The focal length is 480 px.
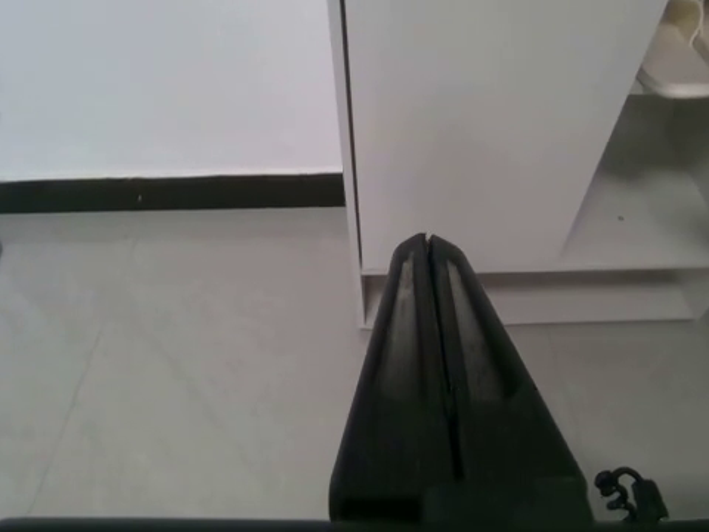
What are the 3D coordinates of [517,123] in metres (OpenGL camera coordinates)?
(0.149, 0.130, -0.434)

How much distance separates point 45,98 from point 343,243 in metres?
0.471

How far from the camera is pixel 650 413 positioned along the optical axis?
604mm

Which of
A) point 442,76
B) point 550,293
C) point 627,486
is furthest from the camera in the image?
point 550,293

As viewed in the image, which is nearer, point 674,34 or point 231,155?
point 674,34

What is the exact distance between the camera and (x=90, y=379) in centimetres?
67.2

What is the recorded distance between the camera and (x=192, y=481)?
0.585 meters

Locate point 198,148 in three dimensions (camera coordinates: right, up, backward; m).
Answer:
(-0.242, 0.183, -0.773)

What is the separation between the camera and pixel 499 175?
480mm

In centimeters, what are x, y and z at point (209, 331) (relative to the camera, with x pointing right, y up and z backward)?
(-20.9, -9.5, -70.8)

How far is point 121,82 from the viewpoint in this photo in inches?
27.38

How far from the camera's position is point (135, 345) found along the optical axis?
27.57 inches

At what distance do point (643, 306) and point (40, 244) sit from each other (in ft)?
3.131

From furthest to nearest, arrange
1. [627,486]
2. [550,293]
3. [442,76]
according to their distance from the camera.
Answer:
[550,293], [627,486], [442,76]

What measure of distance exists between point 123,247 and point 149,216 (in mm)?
70

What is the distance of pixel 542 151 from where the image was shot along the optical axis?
1.501 feet

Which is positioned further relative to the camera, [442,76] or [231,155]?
[231,155]

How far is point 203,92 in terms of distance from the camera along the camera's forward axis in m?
0.704

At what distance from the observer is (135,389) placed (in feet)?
2.164

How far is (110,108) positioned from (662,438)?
2.885 feet

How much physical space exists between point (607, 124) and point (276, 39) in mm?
432

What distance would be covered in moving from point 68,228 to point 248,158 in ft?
1.085
